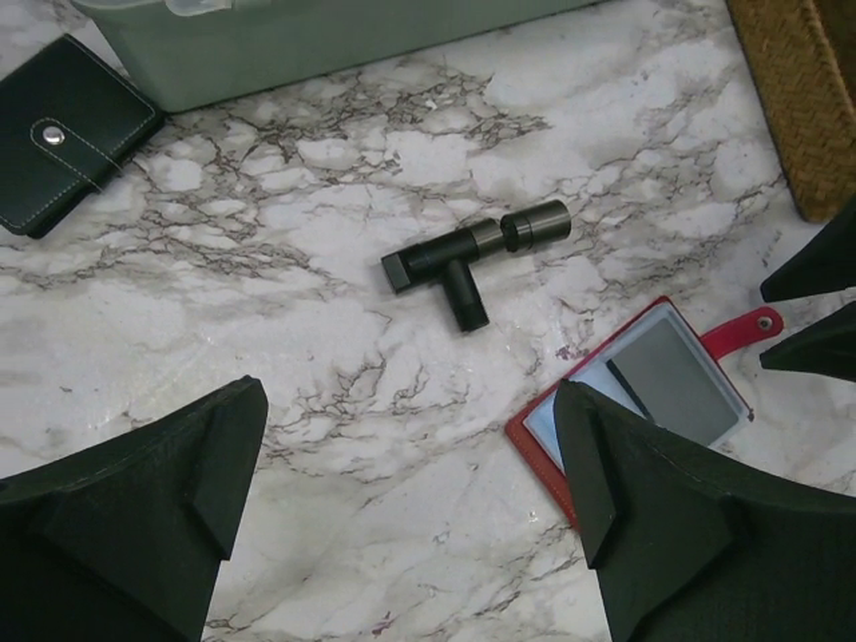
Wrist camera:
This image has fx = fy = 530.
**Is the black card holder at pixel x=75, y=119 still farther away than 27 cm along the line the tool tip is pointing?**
Nope

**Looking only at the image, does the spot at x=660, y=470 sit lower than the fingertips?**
Yep

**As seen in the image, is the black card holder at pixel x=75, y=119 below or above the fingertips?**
Above

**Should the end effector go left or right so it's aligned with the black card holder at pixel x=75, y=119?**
Left

